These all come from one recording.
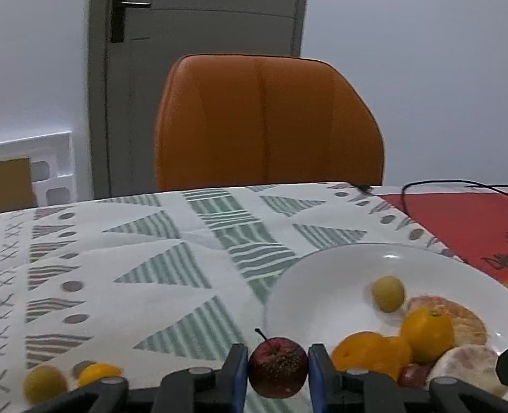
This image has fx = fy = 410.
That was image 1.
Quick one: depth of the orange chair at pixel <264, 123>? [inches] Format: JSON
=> {"value_in": 31.5}
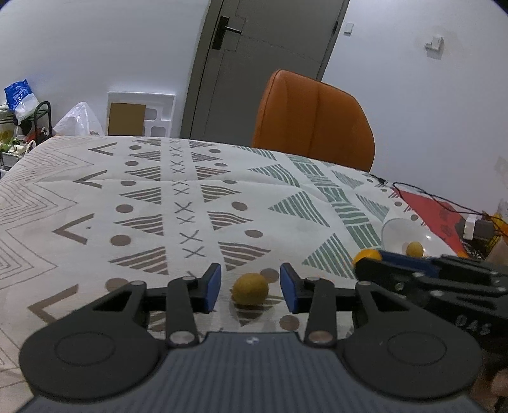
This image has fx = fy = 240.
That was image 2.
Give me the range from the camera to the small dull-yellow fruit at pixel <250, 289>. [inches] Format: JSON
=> {"value_in": 6.6}
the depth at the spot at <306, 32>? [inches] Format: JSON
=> {"value_in": 49.2}
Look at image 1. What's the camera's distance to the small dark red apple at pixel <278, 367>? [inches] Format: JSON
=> {"value_in": 5.0}
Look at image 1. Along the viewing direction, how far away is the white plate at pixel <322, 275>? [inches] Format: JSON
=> {"value_in": 11.7}
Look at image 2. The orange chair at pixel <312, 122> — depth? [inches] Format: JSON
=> {"value_in": 27.7}
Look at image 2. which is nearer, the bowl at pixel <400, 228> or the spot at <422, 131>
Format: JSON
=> {"value": "bowl at pixel <400, 228>"}
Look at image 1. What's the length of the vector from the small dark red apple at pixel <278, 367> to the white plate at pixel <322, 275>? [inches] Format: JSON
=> {"value_in": 6.9}
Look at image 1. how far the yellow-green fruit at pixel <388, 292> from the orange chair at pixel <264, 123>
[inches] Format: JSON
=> {"value_in": 22.2}
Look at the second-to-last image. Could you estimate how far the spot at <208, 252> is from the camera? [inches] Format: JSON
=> {"value_in": 14.3}
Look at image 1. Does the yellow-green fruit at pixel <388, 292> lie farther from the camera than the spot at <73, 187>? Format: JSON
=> {"value": false}
